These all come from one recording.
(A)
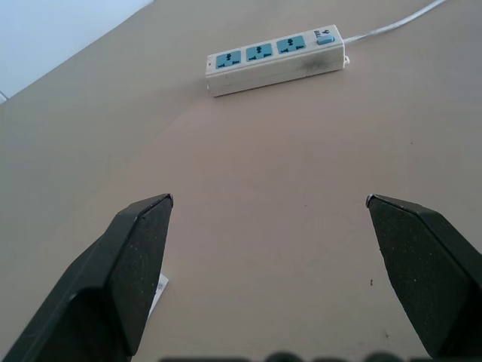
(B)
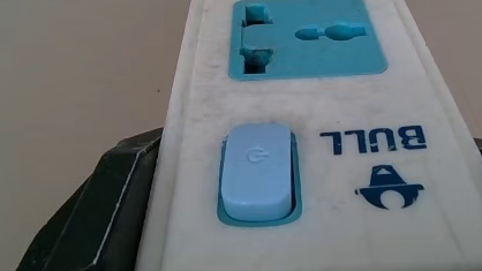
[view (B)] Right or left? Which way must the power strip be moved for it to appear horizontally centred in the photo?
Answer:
left
